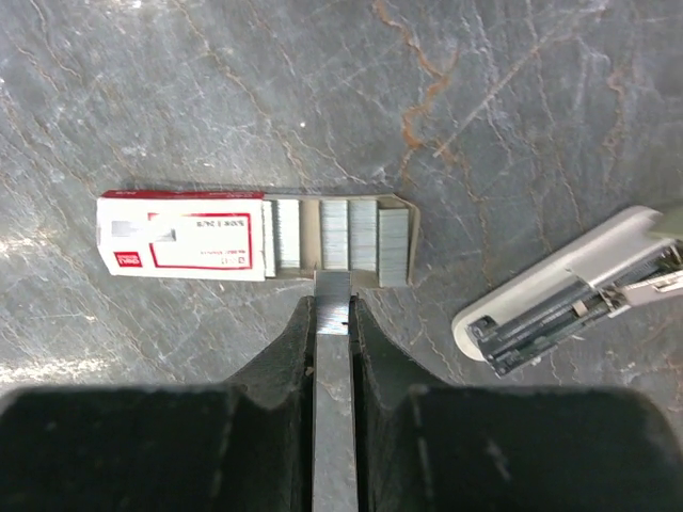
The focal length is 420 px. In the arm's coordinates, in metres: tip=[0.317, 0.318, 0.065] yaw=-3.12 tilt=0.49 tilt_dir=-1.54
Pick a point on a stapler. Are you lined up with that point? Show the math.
Stapler: pixel (624, 266)
Going straight down, the gripper lands at: (333, 256)
Error right in the image ≈ 0.118 m
Error up in the image ≈ 0.006 m (as if seen from straight overhead; perspective puts the point's pixel below the landing spot)
Image right, in the arm's axes = (cos(yaw), sin(yaw)) = (cos(-3.12), sin(-3.12)) = (-1.000, -0.022)
Image up, in the arm's axes = (-sin(yaw), cos(yaw)) = (0.022, -1.000)
Move = error right × image right + error up × image up = 0.118 × (-1.000, -0.022) + 0.006 × (0.022, -1.000) = (-0.118, -0.009) m
Goal = tip + move = (0.317, 0.318) + (-0.118, -0.009) = (0.199, 0.309) m
Length of the move = √((-0.118)² + (-0.009)²) = 0.118 m
Lined up (within 0.02 m)? 0.118 ≥ 0.02, so no
